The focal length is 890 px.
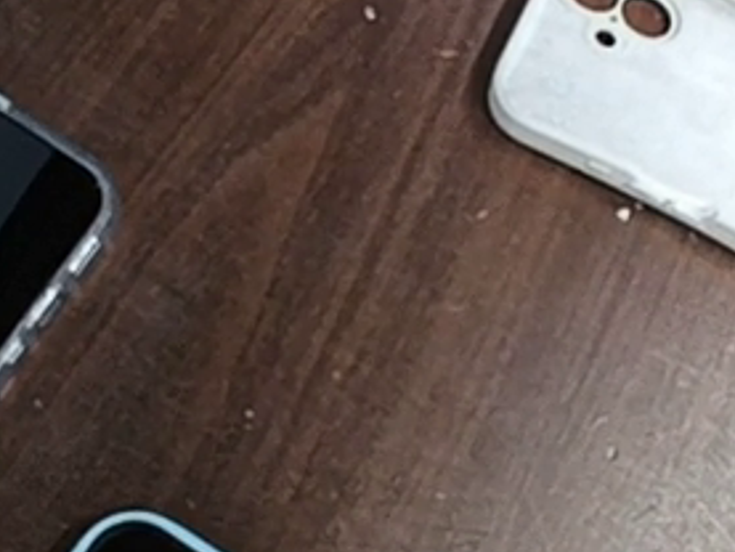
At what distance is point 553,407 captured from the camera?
0.218 m

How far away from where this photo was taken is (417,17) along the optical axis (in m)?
0.249

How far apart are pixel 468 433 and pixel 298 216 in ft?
0.228

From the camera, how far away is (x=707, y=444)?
8.56 inches

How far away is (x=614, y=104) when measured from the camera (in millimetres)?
241

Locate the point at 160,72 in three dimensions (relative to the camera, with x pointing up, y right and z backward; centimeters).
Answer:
(5.6, -5.7, -23.7)

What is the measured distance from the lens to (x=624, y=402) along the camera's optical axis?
0.219 metres

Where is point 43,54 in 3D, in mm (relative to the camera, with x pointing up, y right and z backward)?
(63, -91, -237)

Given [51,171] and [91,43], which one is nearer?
[51,171]

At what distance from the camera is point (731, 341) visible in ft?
0.743

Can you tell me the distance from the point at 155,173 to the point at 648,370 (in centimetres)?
13.8

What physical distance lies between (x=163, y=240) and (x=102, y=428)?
0.050 m

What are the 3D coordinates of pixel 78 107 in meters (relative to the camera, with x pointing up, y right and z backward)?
(0.046, -0.079, -0.232)

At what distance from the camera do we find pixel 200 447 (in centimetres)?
20.8

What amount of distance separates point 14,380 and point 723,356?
0.183 meters

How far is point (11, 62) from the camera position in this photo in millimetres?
235

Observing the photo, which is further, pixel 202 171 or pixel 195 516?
pixel 202 171

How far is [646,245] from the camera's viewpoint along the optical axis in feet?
0.764

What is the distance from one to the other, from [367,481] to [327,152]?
3.37 inches

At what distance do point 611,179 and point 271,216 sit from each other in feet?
0.298
